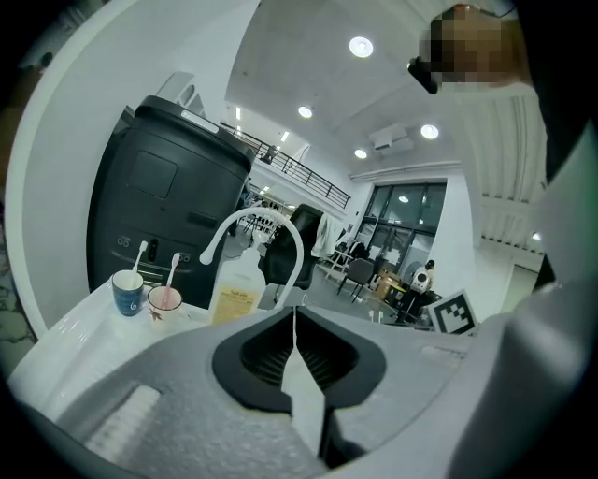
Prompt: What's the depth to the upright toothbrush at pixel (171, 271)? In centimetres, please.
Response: 27.0 cm or so.

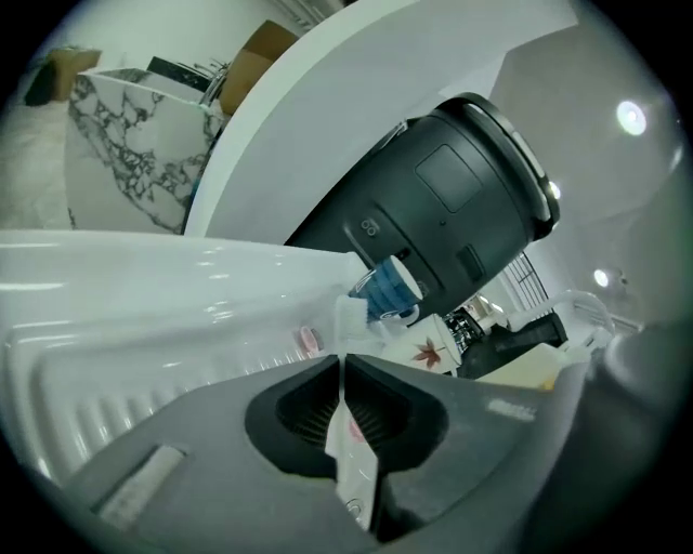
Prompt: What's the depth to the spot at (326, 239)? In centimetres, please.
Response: 48.0 cm or so.

